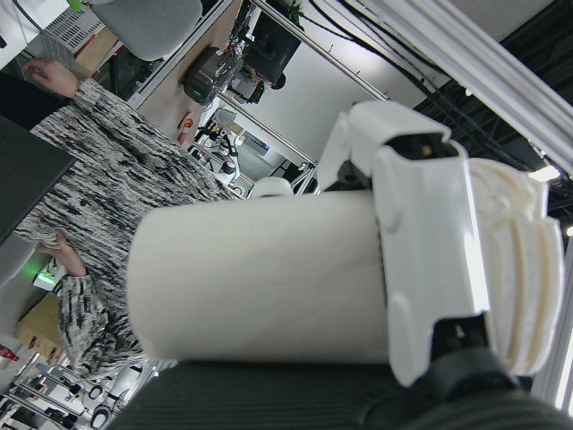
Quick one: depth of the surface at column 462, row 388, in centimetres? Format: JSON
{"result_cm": 7.4}

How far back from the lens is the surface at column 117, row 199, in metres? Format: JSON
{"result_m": 1.097}

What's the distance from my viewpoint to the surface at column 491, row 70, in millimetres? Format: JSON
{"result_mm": 545}

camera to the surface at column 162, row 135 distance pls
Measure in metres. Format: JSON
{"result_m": 1.159}

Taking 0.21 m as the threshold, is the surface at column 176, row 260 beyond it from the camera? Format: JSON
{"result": false}

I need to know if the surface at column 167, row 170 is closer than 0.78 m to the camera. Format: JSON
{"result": false}

